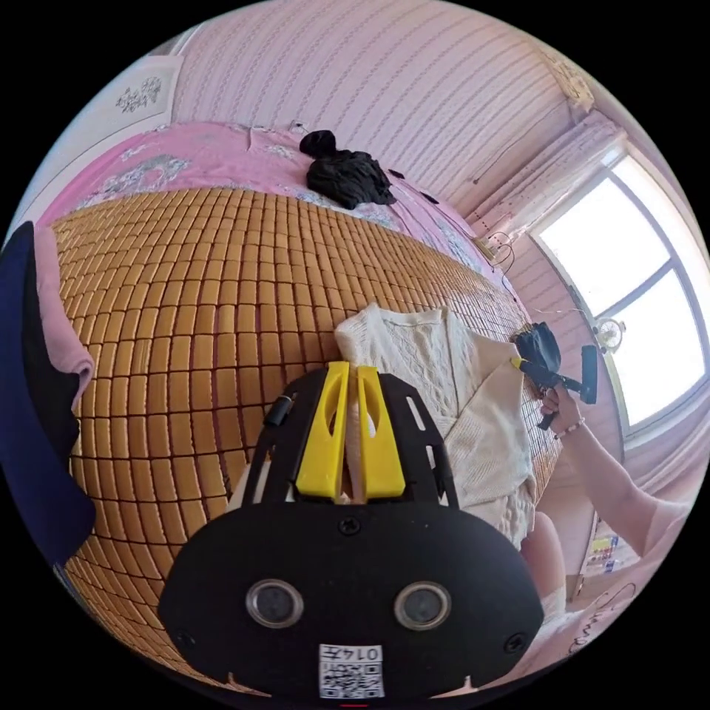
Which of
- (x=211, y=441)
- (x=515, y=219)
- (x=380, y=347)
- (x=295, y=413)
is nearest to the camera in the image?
(x=295, y=413)

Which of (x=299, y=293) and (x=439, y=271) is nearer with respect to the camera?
(x=299, y=293)

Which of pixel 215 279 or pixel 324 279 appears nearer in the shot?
pixel 215 279

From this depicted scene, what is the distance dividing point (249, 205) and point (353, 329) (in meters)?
0.307

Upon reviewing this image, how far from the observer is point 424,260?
1.557 feet

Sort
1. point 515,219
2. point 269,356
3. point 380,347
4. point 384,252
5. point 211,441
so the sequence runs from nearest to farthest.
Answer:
1. point 211,441
2. point 269,356
3. point 380,347
4. point 384,252
5. point 515,219

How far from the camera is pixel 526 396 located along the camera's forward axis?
0.475 meters

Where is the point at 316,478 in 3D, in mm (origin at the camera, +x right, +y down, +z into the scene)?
(-14, 38, 62)

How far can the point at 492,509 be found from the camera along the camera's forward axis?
0.784ft

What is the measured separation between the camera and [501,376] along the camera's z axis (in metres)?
0.365

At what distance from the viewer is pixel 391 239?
44.3 cm

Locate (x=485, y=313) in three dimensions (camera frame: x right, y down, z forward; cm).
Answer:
(38.5, -14.8, 55.1)

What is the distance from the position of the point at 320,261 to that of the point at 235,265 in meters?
0.126

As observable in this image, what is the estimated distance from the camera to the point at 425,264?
0.465 meters

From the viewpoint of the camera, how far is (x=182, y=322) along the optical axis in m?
0.163

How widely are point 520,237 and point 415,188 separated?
1032mm

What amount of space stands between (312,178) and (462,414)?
61.5 cm

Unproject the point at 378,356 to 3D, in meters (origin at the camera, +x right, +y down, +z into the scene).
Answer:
(0.024, -0.008, 0.248)

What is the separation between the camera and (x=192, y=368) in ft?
0.509

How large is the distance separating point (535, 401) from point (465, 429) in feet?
1.516

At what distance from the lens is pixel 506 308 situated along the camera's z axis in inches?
28.29

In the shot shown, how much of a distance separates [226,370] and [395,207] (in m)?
0.725

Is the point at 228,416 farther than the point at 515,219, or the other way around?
the point at 515,219
